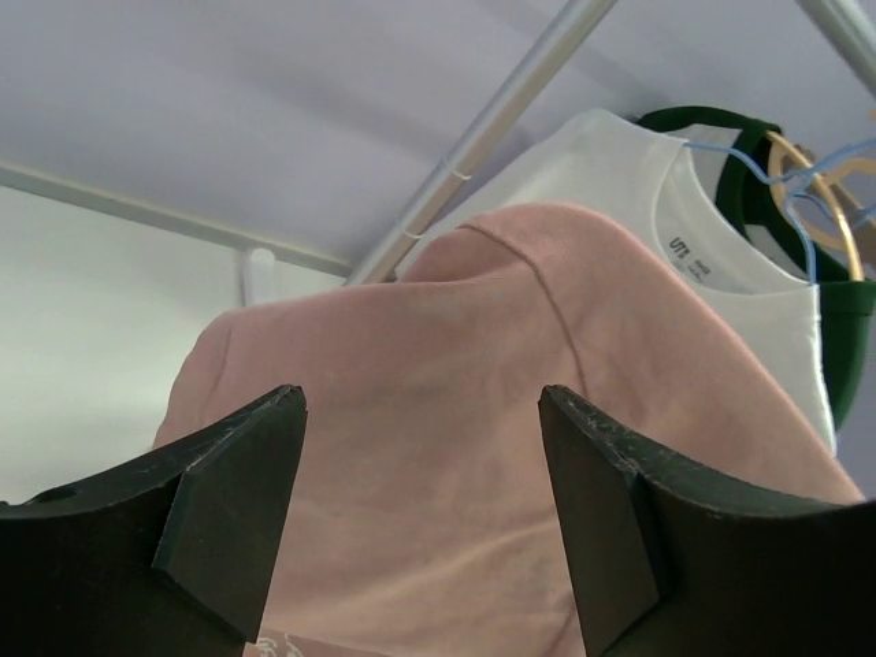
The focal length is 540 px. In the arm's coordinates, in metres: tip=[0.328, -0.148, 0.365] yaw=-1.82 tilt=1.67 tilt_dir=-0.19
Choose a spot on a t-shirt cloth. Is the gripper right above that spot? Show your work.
T-shirt cloth: at (627, 171)
Spot straight below the gripper: (327, 491)
Offset right in the image: about 0.223 m
Offset up in the image: about 0.376 m
Image right, in the arm's axes = (cos(yaw), sin(yaw)) = (cos(-1.82), sin(-1.82)) = (-0.247, -0.969)
Image up, in the arm's axes = (-sin(yaw), cos(yaw)) = (0.969, -0.247)
Move = offset right * image right + offset up * image up = 0.223 * (-0.247, -0.969) + 0.376 * (0.969, -0.247) = (0.309, -0.309) m
Target = tip + move = (0.328, -0.148) + (0.309, -0.309) = (0.637, -0.457) m
Length of the move = sqrt(0.309^2 + (-0.309)^2) = 0.437 m
Lined up (within 0.02 m)? 0.437 >= 0.02, so no
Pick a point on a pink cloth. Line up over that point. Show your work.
Pink cloth: at (420, 548)
Spot straight below the gripper: (327, 491)
Offset right in the image: about 0.040 m
Offset up in the image: about -0.010 m
Image right, in the arm's axes = (cos(yaw), sin(yaw)) = (cos(-1.82), sin(-1.82)) = (-0.247, -0.969)
Image up, in the arm's axes = (-sin(yaw), cos(yaw)) = (0.969, -0.247)
Move = offset right * image right + offset up * image up = 0.040 * (-0.247, -0.969) + (-0.010) * (0.969, -0.247) = (-0.020, -0.036) m
Target = tip + move = (0.328, -0.148) + (-0.020, -0.036) = (0.308, -0.184) m
Length of the move = sqrt((-0.020)^2 + (-0.036)^2) = 0.041 m
Lined up already (within 0.02 m)? 0.041 >= 0.02, so no
